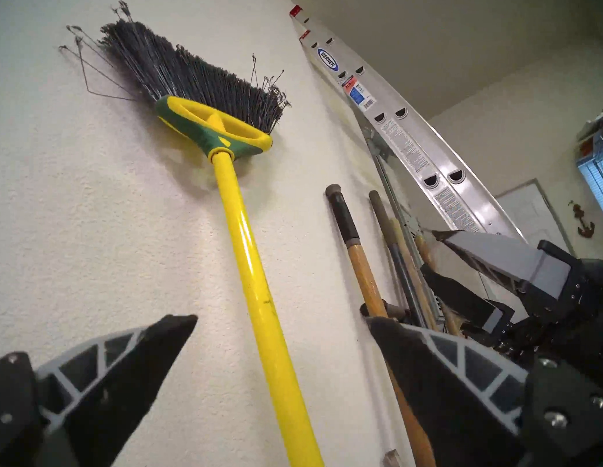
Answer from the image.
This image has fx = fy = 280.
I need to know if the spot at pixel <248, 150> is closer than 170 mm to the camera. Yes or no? No
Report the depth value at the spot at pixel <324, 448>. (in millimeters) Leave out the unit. 362
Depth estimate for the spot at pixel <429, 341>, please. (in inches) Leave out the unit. 3.3
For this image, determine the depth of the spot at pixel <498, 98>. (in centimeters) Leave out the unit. 269.3
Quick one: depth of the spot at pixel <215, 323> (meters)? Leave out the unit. 0.315
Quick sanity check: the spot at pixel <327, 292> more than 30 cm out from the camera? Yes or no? Yes
